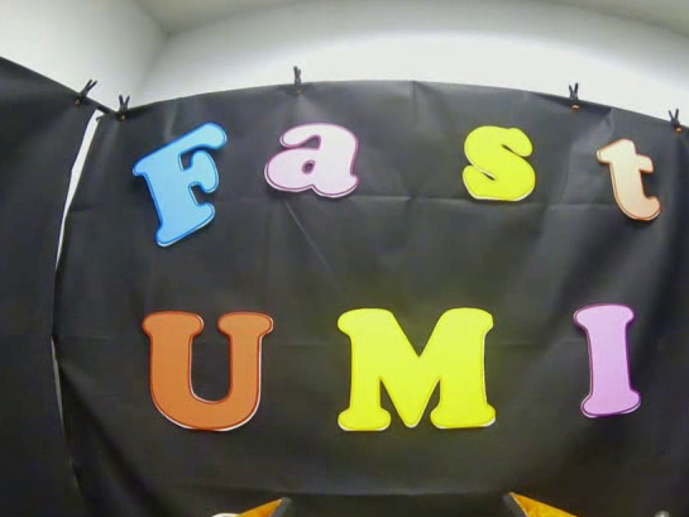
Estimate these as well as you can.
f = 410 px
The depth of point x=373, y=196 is 875 mm.
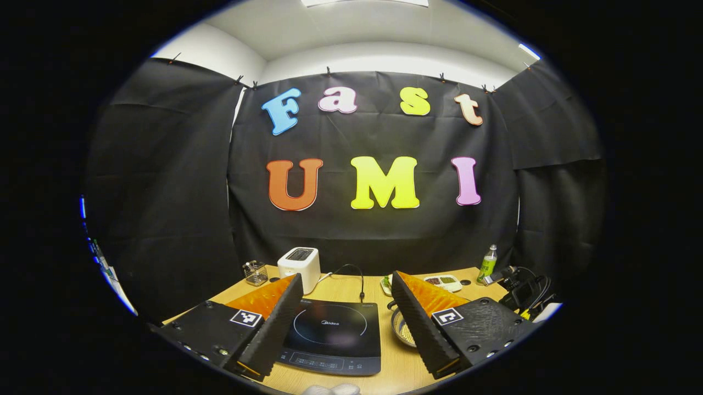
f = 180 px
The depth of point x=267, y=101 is 805 mm.
